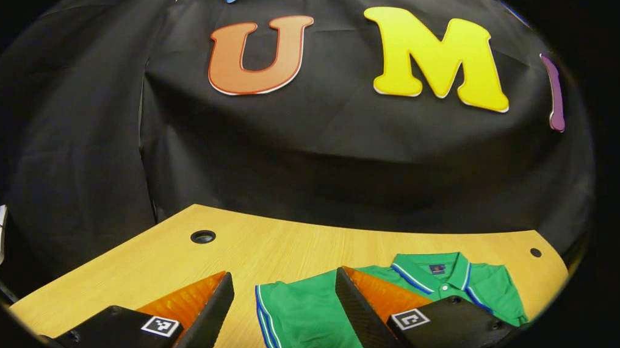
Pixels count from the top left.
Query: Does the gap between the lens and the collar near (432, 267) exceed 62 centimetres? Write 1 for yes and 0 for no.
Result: 0
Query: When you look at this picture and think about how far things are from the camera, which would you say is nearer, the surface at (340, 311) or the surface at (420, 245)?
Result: surface at (340, 311)
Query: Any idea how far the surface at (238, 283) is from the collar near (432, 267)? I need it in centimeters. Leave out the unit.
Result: 31.5
